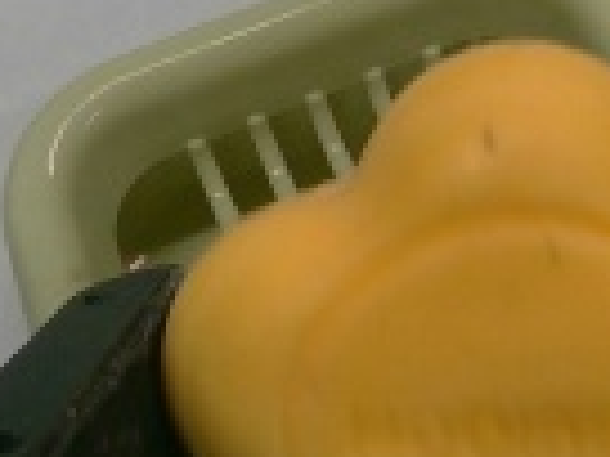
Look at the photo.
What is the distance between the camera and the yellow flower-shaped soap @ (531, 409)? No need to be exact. 6cm
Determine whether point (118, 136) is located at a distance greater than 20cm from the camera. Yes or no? No
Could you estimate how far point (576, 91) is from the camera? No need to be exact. 7cm
